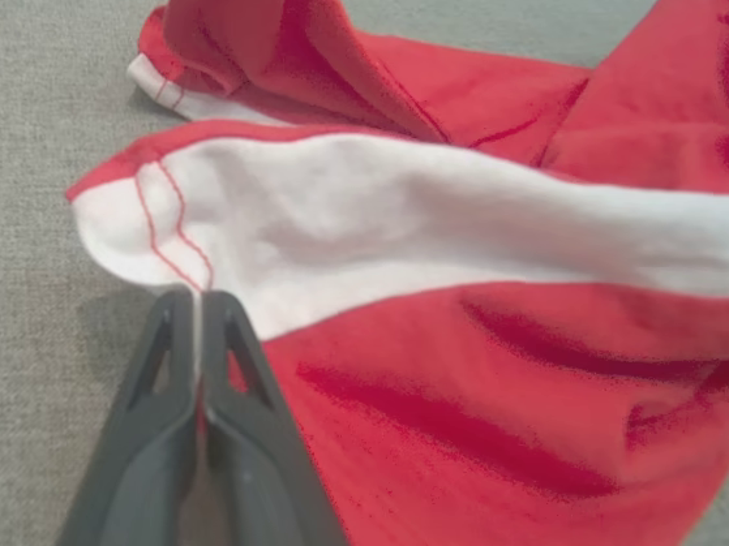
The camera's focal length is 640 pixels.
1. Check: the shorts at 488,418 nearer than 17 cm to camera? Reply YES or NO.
YES
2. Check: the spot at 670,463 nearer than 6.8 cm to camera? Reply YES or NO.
NO
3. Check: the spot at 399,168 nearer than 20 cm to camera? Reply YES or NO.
YES
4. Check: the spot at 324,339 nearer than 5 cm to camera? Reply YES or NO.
NO
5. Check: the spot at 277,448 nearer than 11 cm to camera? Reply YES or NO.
YES
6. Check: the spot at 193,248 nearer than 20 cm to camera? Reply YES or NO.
YES
